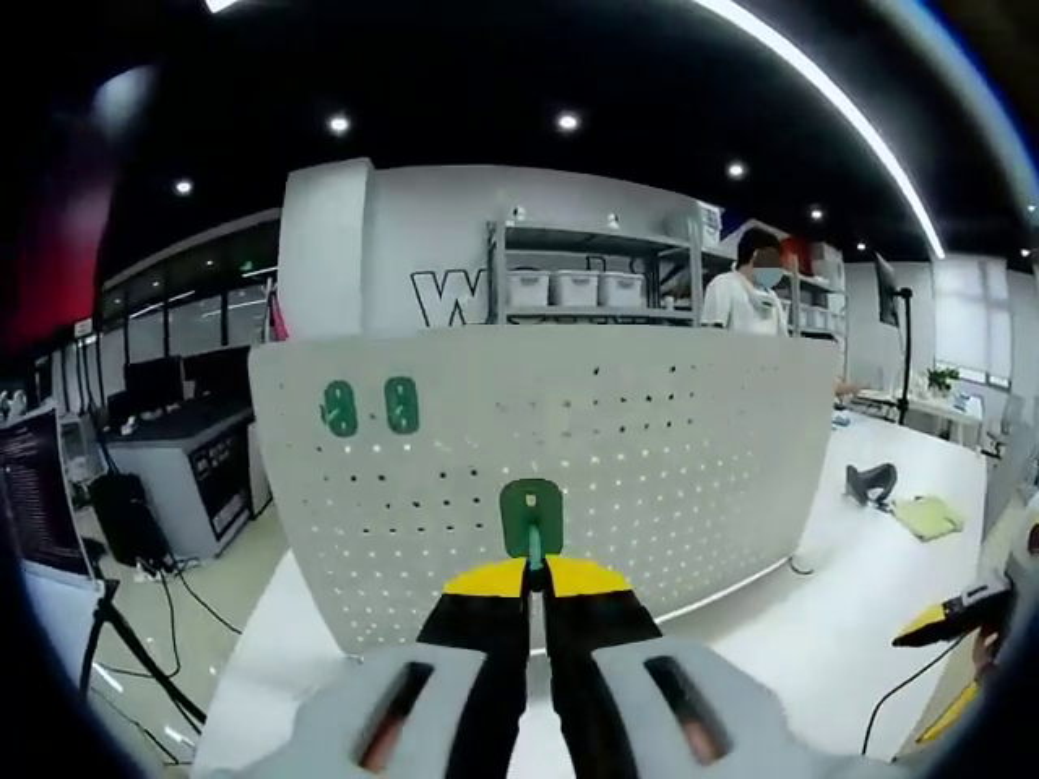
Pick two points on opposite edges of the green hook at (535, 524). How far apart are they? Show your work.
True span ≈ 2.4 cm
Edges: (502, 524), (562, 524)
Span in pixels = 562 - 502 = 60 px
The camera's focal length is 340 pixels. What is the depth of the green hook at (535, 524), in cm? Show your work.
Distance = focal length * true span / span in pixels = 340 * 2.4 / 60 = 13.6 cm
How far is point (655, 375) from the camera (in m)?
0.290
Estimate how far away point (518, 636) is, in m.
0.063
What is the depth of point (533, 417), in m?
0.274
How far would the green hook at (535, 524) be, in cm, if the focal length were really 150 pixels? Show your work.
Distance = focal length * true span / span in pixels = 150 * 2.4 / 60 = 6.0 cm
